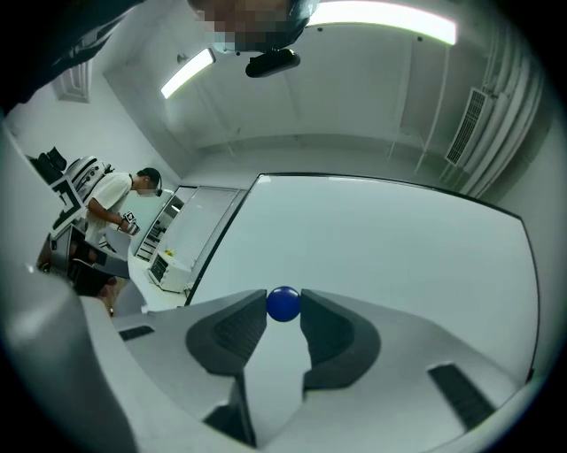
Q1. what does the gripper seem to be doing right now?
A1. it seems to be holding a small blue ball between its two fingertips.

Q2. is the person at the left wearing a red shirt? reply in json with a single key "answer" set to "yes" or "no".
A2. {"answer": "no"}

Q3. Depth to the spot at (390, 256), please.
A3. Roughly 9.6in.

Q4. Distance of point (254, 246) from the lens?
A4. Roughly 14.1in.

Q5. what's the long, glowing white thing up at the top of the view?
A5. it's a light fixture on the ceiling.

